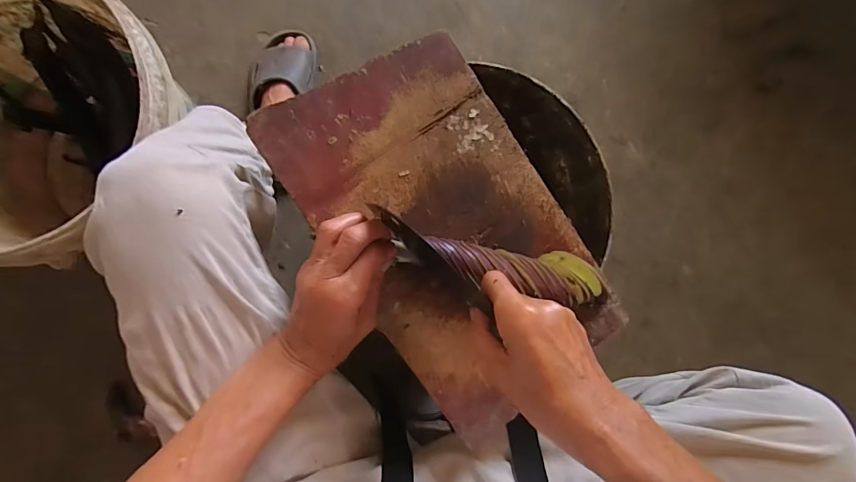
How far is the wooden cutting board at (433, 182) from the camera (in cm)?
40.1
